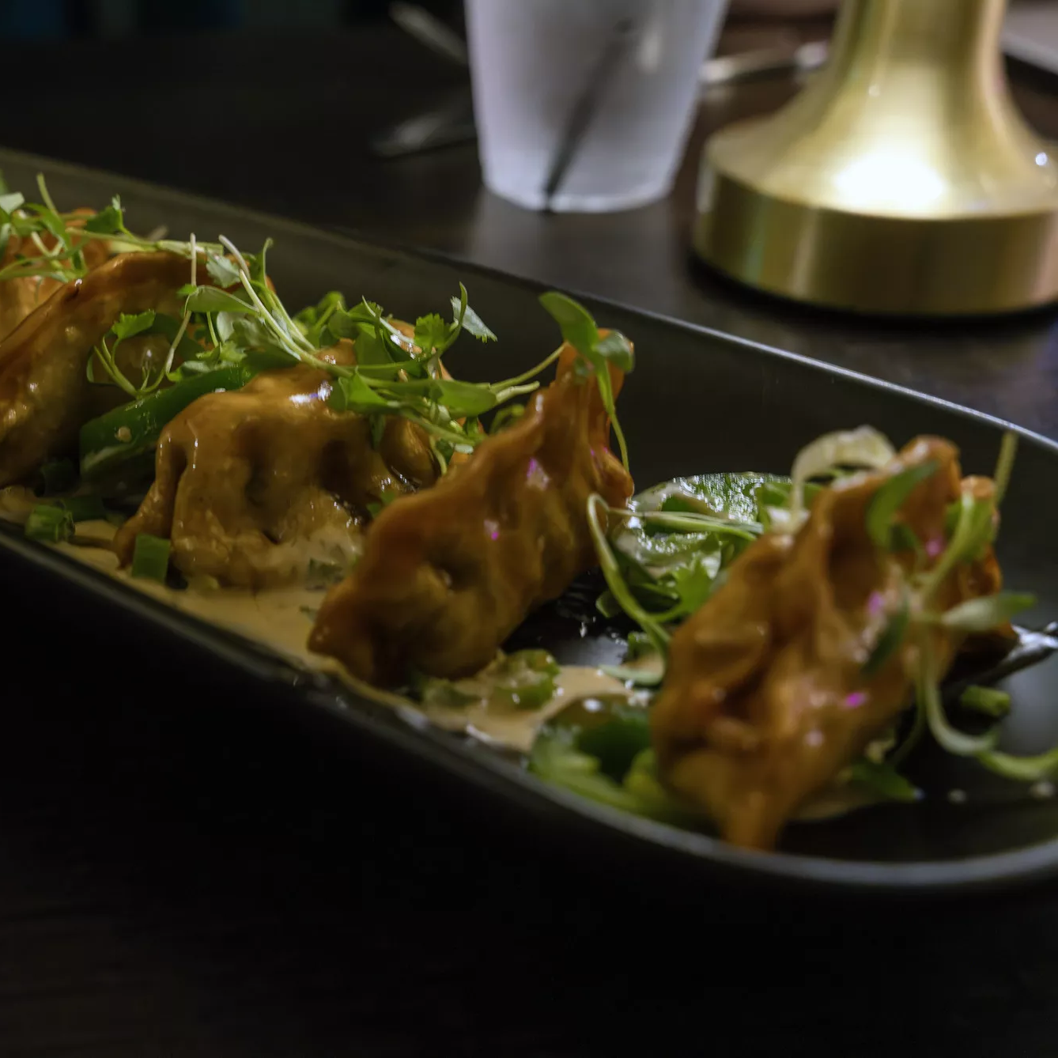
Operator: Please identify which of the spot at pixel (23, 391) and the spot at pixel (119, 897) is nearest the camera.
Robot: That's the spot at pixel (119, 897).
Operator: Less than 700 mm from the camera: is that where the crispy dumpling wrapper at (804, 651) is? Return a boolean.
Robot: true
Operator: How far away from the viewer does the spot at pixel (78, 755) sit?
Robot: Depth: 369 mm.
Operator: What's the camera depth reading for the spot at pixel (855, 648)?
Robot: 339 mm from the camera.
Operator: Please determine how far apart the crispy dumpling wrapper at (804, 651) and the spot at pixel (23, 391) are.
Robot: Close to 175 mm.
